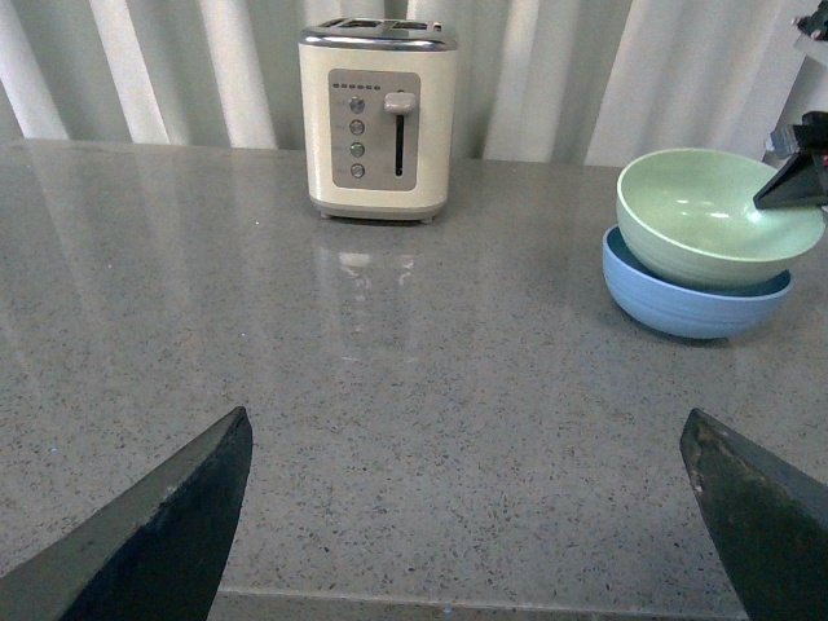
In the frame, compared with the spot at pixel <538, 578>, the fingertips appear higher.
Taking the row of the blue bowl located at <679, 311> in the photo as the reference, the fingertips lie below it.
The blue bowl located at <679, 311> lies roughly 0.301 m from the fingertips.
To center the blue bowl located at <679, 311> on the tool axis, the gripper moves 0.172 m right and 0.100 m down.
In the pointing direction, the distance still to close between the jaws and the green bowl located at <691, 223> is 0.328 m.
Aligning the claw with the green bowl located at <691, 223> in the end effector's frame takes 0.221 m right and 0.074 m down.
